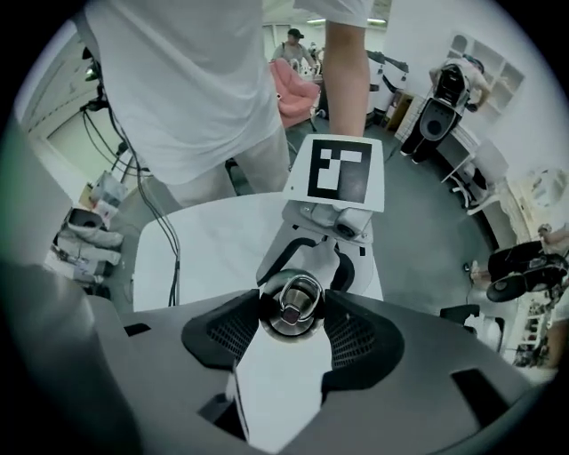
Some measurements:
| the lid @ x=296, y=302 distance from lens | 9 cm. |
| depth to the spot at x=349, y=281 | 13 cm. |
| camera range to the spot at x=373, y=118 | 177 cm. |
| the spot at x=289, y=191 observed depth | 12 cm. |
